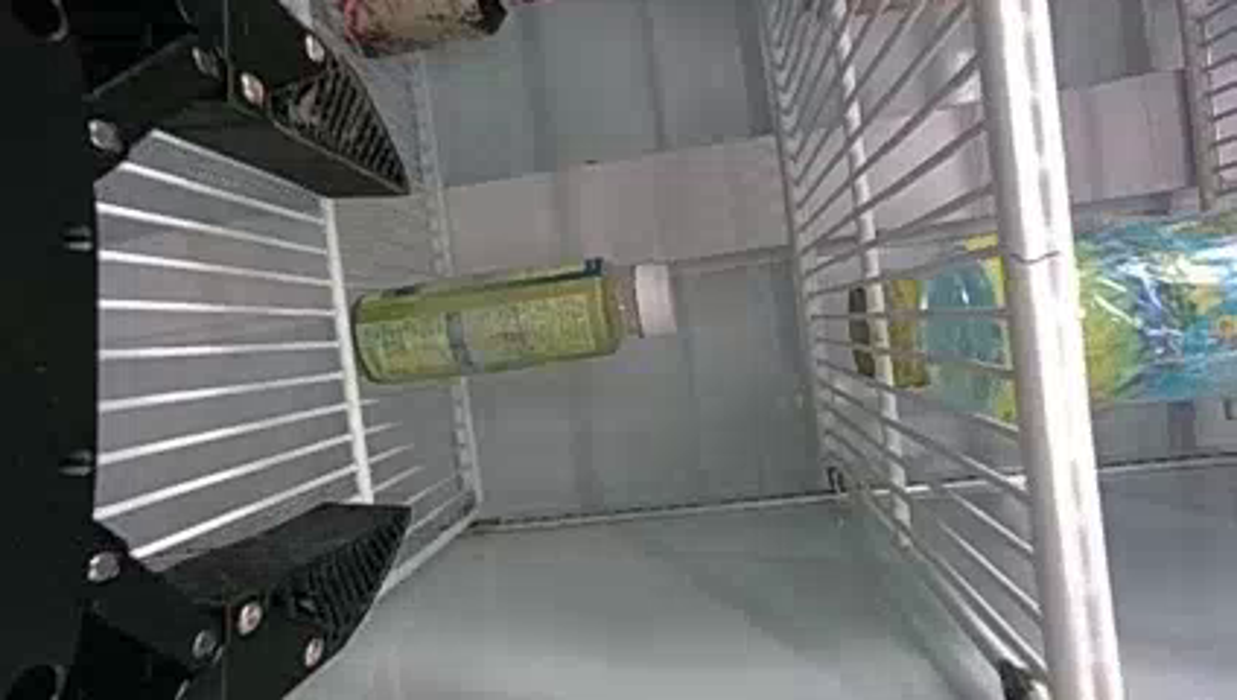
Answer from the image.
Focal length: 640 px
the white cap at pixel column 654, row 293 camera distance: 33.9 centimetres
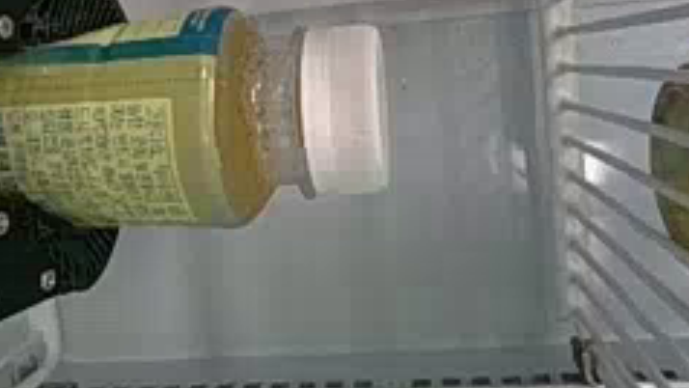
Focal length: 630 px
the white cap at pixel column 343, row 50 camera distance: 14.1 centimetres
